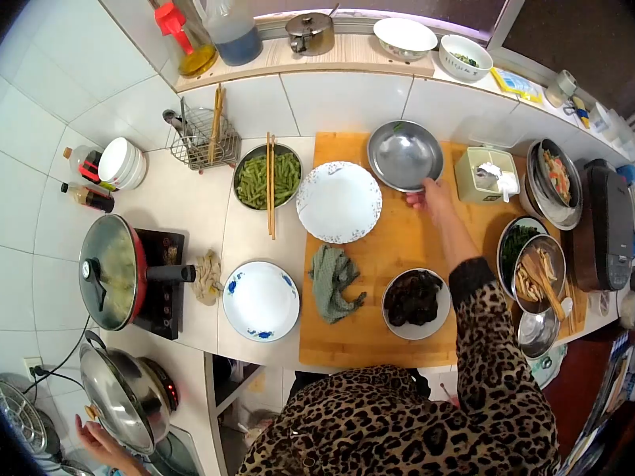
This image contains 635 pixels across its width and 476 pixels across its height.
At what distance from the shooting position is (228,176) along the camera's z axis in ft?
2.027

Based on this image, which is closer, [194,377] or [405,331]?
[405,331]

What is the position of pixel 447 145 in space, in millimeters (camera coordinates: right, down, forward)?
(327, -230, 521)

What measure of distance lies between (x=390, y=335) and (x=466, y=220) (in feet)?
1.079

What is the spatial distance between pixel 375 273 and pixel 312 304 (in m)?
0.153

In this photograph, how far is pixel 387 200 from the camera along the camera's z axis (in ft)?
1.783

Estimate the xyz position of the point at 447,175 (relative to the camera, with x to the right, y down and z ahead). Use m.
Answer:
(0.320, -0.153, 0.528)

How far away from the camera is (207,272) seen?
0.566m

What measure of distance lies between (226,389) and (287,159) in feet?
2.855

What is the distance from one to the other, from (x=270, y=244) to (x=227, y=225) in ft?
0.431

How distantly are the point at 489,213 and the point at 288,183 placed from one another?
0.512m

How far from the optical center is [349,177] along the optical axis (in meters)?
0.539

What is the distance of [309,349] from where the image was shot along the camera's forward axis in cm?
50.7

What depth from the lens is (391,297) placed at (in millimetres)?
464

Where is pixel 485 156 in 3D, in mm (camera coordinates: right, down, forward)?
(389, -187, 445)

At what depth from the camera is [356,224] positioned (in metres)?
0.523

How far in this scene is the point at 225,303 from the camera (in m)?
0.544

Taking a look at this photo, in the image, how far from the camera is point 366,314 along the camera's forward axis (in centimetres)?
50.6

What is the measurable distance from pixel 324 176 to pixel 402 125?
217mm
